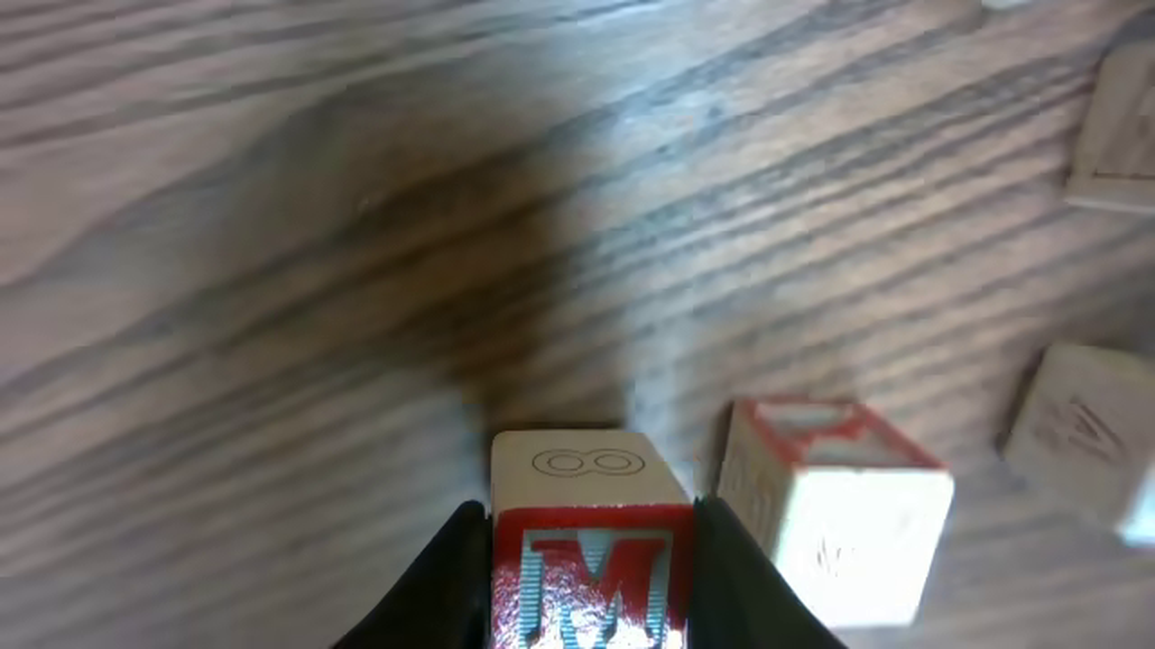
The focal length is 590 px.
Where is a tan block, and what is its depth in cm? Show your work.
Location: (1083, 429)
Edges: (1077, 345), (1077, 511)
Apparent size = 511 - 345 = 166 px
Actual size: about 3.5 cm
Distance from the camera = focal length * actual size / apparent size = 590 * 3.5 / 166 = 12.4 cm
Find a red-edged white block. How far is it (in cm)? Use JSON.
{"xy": [834, 509], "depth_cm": 9.8}
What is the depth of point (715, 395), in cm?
12.4
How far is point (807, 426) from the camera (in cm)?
11.3
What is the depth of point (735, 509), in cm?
11.9
